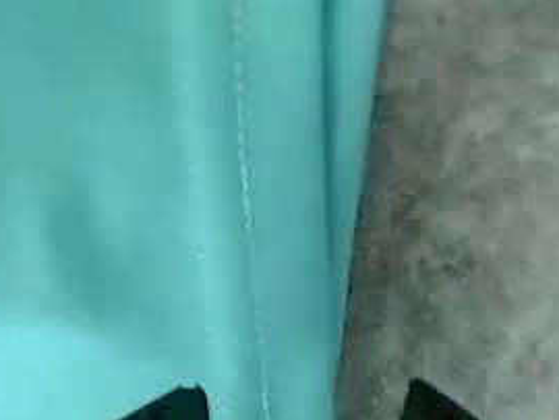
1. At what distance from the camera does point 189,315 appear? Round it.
Approximately 12 cm.
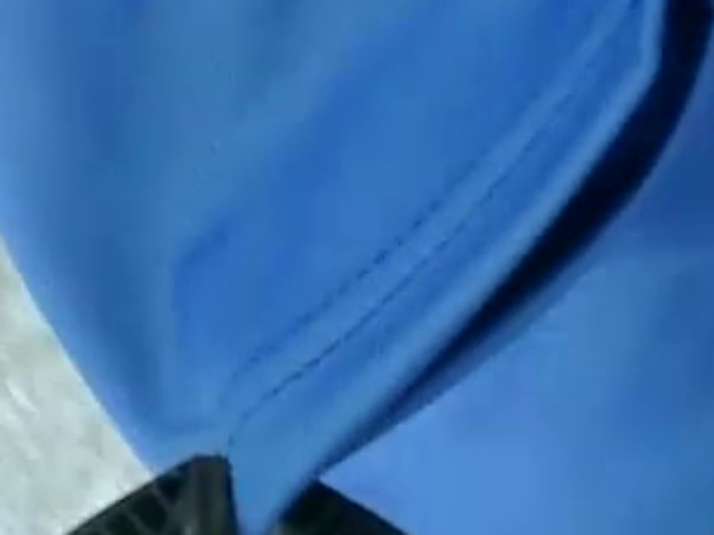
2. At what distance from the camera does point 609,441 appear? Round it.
Approximately 20 cm.
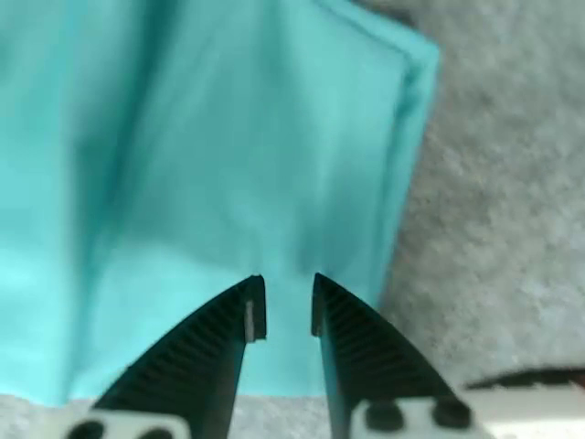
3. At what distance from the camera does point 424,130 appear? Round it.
Approximately 11 cm.
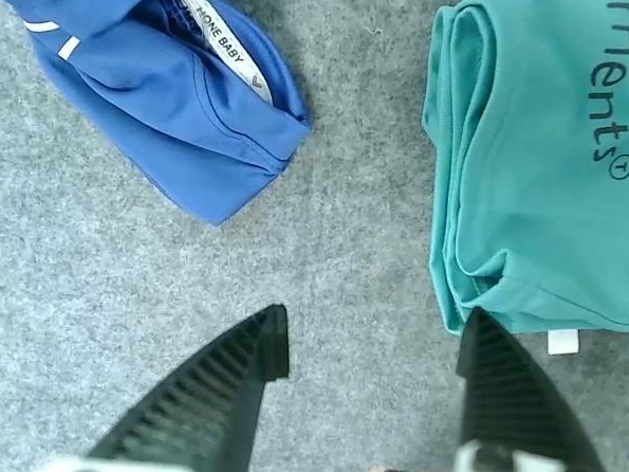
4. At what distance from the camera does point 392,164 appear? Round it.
Approximately 21 cm.
